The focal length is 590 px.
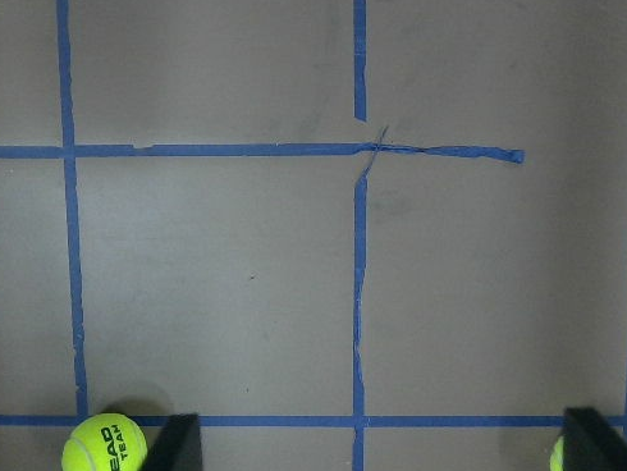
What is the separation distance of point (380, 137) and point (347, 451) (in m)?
0.279

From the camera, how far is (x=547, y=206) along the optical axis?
1.623 feet

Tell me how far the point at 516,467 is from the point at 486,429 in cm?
4.5

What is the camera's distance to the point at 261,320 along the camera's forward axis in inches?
20.51

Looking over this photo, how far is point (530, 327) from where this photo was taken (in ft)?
1.680

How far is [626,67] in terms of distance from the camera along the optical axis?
0.473 meters

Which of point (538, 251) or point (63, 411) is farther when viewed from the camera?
point (63, 411)

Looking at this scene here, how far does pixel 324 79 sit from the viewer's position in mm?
486

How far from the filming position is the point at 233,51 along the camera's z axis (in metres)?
0.485

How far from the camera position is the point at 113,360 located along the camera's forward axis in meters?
0.532

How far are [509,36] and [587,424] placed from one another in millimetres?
409

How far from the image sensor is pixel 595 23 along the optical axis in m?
0.469

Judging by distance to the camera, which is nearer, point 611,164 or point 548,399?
point 611,164

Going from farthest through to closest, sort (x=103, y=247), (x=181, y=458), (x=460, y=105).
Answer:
1. (x=103, y=247)
2. (x=460, y=105)
3. (x=181, y=458)

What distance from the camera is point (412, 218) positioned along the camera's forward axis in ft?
1.644

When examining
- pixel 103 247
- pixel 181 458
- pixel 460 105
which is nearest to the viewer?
pixel 181 458

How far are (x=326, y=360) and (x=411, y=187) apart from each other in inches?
6.59

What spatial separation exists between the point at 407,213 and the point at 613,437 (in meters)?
0.379

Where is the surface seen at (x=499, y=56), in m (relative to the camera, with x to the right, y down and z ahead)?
(0.152, -0.146, 0.476)

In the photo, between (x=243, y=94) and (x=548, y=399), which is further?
(x=548, y=399)

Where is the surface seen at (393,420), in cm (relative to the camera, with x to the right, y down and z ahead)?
(7.1, 16.3, 53.1)

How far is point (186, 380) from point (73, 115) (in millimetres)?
247

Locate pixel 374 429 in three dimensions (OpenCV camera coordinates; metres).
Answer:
(0.054, 0.172, 0.533)
